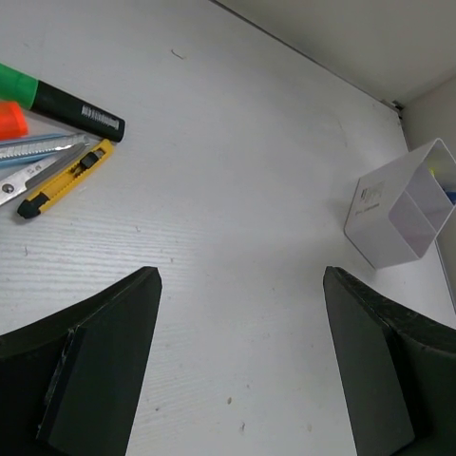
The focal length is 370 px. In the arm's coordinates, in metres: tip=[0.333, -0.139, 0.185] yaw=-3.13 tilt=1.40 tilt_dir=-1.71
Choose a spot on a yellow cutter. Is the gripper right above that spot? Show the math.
Yellow cutter: pixel (67, 178)
Where the gripper would land: (90, 337)
Gap right in the picture ≈ -0.043 m
Gap up in the picture ≈ 0.117 m
Picture right, in the arm's axes = (cos(yaw), sin(yaw)) = (cos(-3.13), sin(-3.13)) = (-1.000, -0.012)
Picture up, in the arm's axes = (-sin(yaw), cos(yaw)) = (0.012, -1.000)
Move = gap right * picture right + gap up * picture up = -0.043 * (-1.000, -0.012) + 0.117 * (0.012, -1.000) = (0.044, -0.116) m
Target = tip + move = (0.333, -0.139) + (0.044, -0.116) = (0.377, -0.255) m
Length of the move = sqrt(0.044^2 + (-0.116)^2) = 0.124 m
Lined up (within 0.02 m)? 0.124 >= 0.02, so no
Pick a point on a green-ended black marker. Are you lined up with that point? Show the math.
Green-ended black marker: pixel (53, 95)
Where the gripper would land: (90, 337)
Gap right in the picture ≈ -0.070 m
Gap up in the picture ≈ 0.176 m
Picture right, in the arm's axes = (cos(yaw), sin(yaw)) = (cos(-3.13), sin(-3.13)) = (-1.000, -0.012)
Picture up, in the arm's axes = (-sin(yaw), cos(yaw)) = (0.012, -1.000)
Move = gap right * picture right + gap up * picture up = -0.070 * (-1.000, -0.012) + 0.176 * (0.012, -1.000) = (0.072, -0.175) m
Target = tip + move = (0.333, -0.139) + (0.072, -0.175) = (0.405, -0.314) m
Length of the move = sqrt(0.072^2 + (-0.175)^2) = 0.189 m
Lined up (within 0.02 m)? 0.189 >= 0.02, so no
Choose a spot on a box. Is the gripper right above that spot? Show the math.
Box: pixel (405, 204)
Where the gripper would land: (90, 337)
Gap right in the picture ≈ 0.365 m
Gap up in the picture ≈ 0.213 m
Picture right, in the arm's axes = (cos(yaw), sin(yaw)) = (cos(-3.13), sin(-3.13)) = (-1.000, -0.012)
Picture up, in the arm's axes = (-sin(yaw), cos(yaw)) = (0.012, -1.000)
Move = gap right * picture right + gap up * picture up = 0.365 * (-1.000, -0.012) + 0.213 * (0.012, -1.000) = (-0.362, -0.217) m
Target = tip + move = (0.333, -0.139) + (-0.362, -0.217) = (-0.029, -0.356) m
Length of the move = sqrt((-0.362)^2 + (-0.217)^2) = 0.422 m
Lined up (within 0.02 m)? 0.422 >= 0.02, so no
